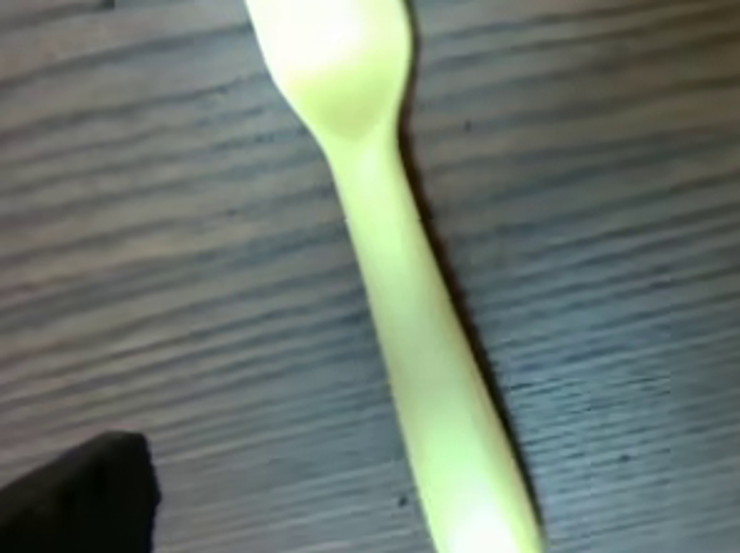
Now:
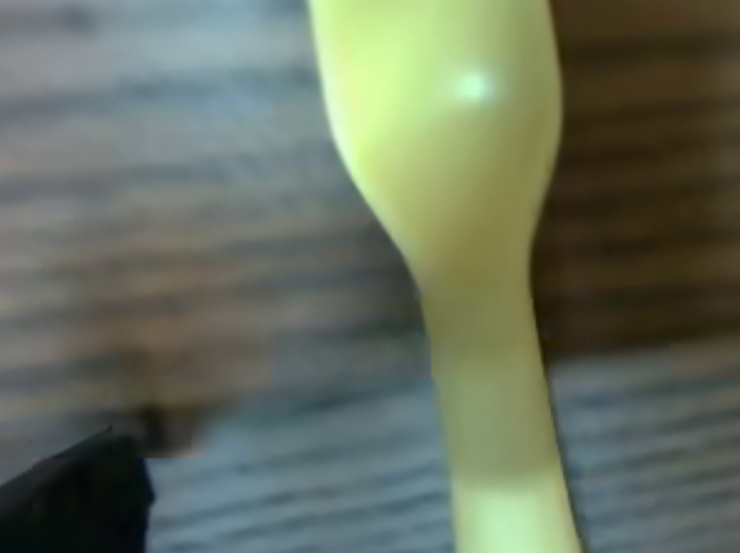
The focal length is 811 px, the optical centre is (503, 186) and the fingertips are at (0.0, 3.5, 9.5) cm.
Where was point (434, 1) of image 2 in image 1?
out of view
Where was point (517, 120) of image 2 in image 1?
[380, 46]
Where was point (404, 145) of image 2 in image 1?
[310, 67]
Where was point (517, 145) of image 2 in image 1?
[382, 60]
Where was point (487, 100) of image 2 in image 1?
[358, 35]
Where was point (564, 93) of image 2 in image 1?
[409, 26]
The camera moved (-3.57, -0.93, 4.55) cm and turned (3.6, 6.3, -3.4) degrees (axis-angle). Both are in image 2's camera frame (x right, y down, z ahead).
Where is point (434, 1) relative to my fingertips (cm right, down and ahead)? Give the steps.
In image 1: out of view, so can't triangulate
Depth by eye ≈ 8.3 cm
Right of the camera = (x − centre x) × depth / focal length = (434 − 503) × 8.3 / 811 = -0.7 cm
Down from the camera = (y − centre y) × depth / focal length = (1 − 186) × 8.3 / 811 = -1.9 cm
From the fingertips = (right, down, depth) − fingertips = (-0.7, -1.9, 8.3) − (0.0, 3.5, 9.5) = (-0.7, -5.4, -1.2) cm
If I closed now, would that point be between the fingertips? no
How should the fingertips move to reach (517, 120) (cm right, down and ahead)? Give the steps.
In image 1: (380, 46)
Lens distortion: small
With the camera's turn undone = (380, 46) rotated by (-3.6, -6.3, 3.4) degrees = (296, 86)
Parallax in x = 296 − 517 = -221 px
Pixels from centre = 296 − 503 = -207 px
Depth = (focal length × move right − pixels from centre × move ahead) / parallax = (811 × (-3.57) − (-207) × 4.55) / (-221) = (-2895.27 − (-941.85)) / (-221) = -1953.42 / (-221) = 8.8 cm
Right of the camera = (x − centre x) × depth / focal length = (517 − 503) × 8.8 / 811 = 0.2 cm
Down from the camera = (y − centre y) × depth / focal length = (120 − 186) × 8.8 / 811 = -0.7 cm
From the fingertips = (right, down, depth) − fingertips = (0.2, -0.7, 8.8) − (0.0, 3.5, 9.5) = (0.2, -4.2, -0.7) cm
If I closed now, would that point be between the fingertips? no
